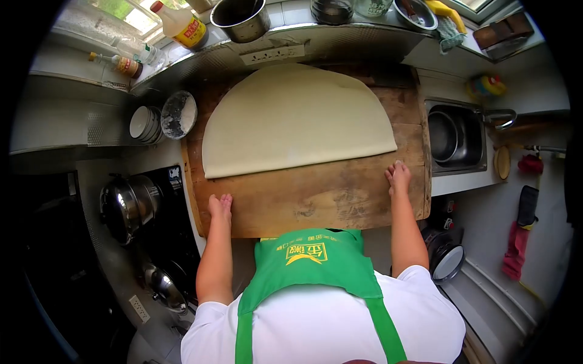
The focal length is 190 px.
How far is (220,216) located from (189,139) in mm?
361

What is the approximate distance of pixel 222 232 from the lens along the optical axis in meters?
0.495

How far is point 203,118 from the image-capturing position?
25.04 inches

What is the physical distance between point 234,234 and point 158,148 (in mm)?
571

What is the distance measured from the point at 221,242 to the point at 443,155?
3.394 feet

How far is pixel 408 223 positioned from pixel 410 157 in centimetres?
28.5

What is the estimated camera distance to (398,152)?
1.923 feet

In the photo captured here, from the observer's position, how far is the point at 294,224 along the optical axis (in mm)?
660

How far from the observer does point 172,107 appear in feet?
1.990

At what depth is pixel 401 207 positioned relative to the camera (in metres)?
0.445

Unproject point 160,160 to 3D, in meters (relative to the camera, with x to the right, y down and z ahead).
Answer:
(-0.649, -0.096, 0.733)

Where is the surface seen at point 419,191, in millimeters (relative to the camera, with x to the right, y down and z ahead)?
(476, 43, 600)

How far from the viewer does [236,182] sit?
661mm

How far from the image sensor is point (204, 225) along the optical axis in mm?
701

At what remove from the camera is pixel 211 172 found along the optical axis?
0.654 metres

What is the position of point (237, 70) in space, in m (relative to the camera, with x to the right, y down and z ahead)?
(-0.204, -0.394, 0.565)

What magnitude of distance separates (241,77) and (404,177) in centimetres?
64.8

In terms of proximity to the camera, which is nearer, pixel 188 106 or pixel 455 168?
pixel 188 106

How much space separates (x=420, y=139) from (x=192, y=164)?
0.885 metres
